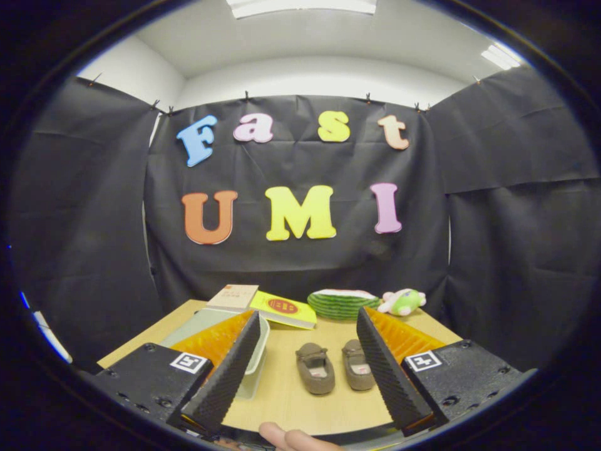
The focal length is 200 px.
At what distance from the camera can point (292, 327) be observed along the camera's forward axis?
0.703 metres

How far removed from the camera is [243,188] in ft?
3.251

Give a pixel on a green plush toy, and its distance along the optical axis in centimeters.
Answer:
(402, 302), 64.3 centimeters

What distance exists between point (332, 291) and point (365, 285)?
11.76 inches

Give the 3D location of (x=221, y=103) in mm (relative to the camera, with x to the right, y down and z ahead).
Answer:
(-510, -886, 975)

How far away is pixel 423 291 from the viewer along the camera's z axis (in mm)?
947

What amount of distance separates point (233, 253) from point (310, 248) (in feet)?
1.295

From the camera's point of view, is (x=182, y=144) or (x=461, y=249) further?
(x=182, y=144)

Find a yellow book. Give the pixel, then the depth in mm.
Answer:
[283,309], 740 mm

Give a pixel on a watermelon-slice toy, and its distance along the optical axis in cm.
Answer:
(342, 303), 70.4 cm

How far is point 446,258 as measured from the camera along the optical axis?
0.940 metres

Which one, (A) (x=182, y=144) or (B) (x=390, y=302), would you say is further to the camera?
(A) (x=182, y=144)

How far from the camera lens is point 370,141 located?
39.14 inches

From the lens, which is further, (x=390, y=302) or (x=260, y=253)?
(x=260, y=253)

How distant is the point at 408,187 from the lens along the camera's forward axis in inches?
38.39

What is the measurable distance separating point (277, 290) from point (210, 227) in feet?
1.697

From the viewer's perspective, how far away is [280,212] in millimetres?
999

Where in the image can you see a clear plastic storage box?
[258,351]

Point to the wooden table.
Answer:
[288,401]

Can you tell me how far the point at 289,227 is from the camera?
1.002 m

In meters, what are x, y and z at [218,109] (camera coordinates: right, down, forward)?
(-0.522, -0.833, 0.978)

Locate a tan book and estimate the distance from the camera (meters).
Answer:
(233, 295), 0.767 meters

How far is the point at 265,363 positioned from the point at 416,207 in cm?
108.3
